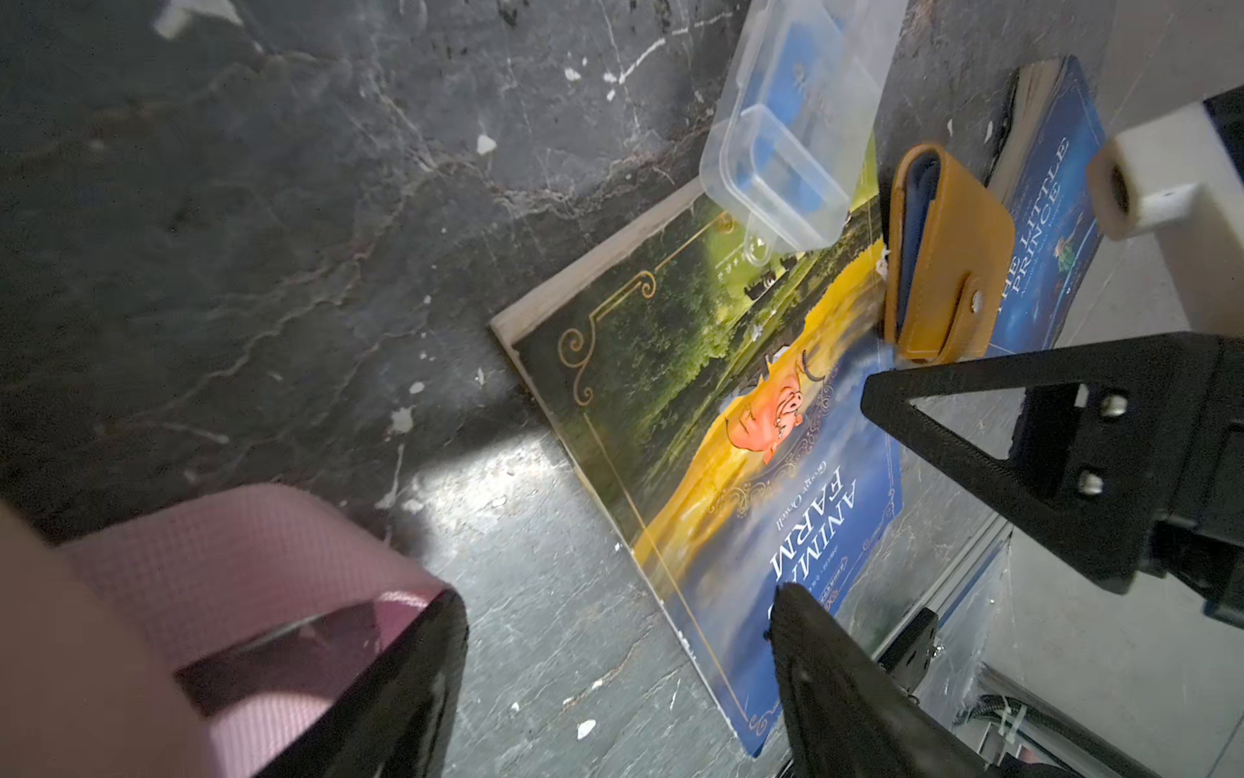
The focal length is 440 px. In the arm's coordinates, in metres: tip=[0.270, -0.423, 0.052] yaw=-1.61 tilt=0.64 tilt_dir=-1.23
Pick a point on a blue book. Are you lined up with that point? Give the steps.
Blue book: at (1056, 139)
Where the gripper would land if lowered straight down: (539, 530)
Error right in the image ~ 0.311 m
Error up in the image ~ 0.130 m
Image right, in the arm's axes = (cos(yaw), sin(yaw)) = (cos(-1.61), sin(-1.61)) = (-0.039, -0.999)
Image up, in the arm's axes = (-sin(yaw), cos(yaw)) = (0.999, -0.039)
Move = error right * image right + error up * image up = 0.311 * (-0.039, -0.999) + 0.130 * (0.999, -0.039) = (0.118, -0.316) m
Goal = tip + move = (0.270, -0.423) + (0.118, -0.316) = (0.388, -0.739) m
Length of the move = sqrt(0.118**2 + (-0.316)**2) = 0.337 m
Lined up (within 0.02 m)? 0.337 >= 0.02, so no
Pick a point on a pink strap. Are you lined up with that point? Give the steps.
Pink strap: at (248, 560)
Where the gripper would land if lowered straight down: (539, 530)
Error right in the image ~ -0.061 m
Error up in the image ~ 0.022 m, ignoring height (the point only appears below the landing spot because of the viewpoint)
Image right, in the arm's axes = (cos(yaw), sin(yaw)) = (cos(-1.61), sin(-1.61)) = (-0.039, -0.999)
Image up, in the arm's axes = (-sin(yaw), cos(yaw)) = (0.999, -0.039)
Move = error right * image right + error up * image up = -0.061 * (-0.039, -0.999) + 0.022 * (0.999, -0.039) = (0.024, 0.060) m
Goal = tip + move = (0.270, -0.423) + (0.024, 0.060) = (0.294, -0.363) m
Length of the move = sqrt(0.024**2 + 0.060**2) = 0.065 m
Lined up (within 0.02 m)? 0.065 >= 0.02, so no
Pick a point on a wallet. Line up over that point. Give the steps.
Wallet: at (952, 228)
Where the gripper would land if lowered straight down: (539, 530)
Error right in the image ~ 0.171 m
Error up in the image ~ 0.081 m
Image right, in the arm's axes = (cos(yaw), sin(yaw)) = (cos(-1.61), sin(-1.61)) = (-0.039, -0.999)
Image up, in the arm's axes = (-sin(yaw), cos(yaw)) = (0.999, -0.039)
Move = error right * image right + error up * image up = 0.171 * (-0.039, -0.999) + 0.081 * (0.999, -0.039) = (0.074, -0.174) m
Goal = tip + move = (0.270, -0.423) + (0.074, -0.174) = (0.344, -0.597) m
Length of the move = sqrt(0.074**2 + (-0.174)**2) = 0.189 m
Already lined up (within 0.02 m)? 0.189 >= 0.02, so no
